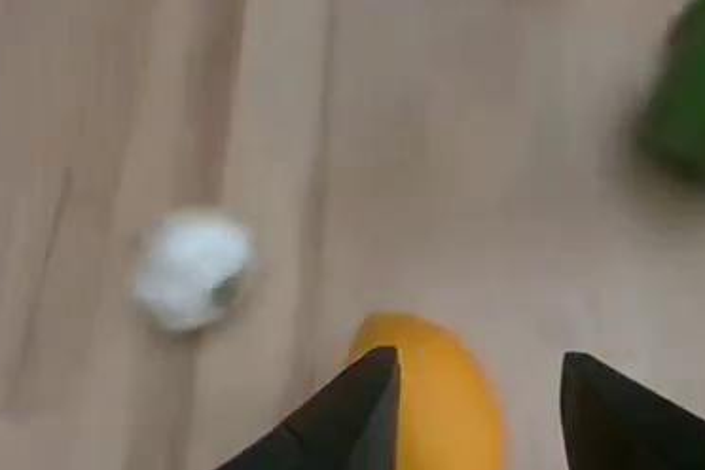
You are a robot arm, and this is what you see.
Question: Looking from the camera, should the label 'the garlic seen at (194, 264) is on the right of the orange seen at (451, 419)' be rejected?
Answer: yes

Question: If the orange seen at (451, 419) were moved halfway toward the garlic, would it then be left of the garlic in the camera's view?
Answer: no

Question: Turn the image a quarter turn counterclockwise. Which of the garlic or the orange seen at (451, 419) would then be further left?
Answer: the garlic

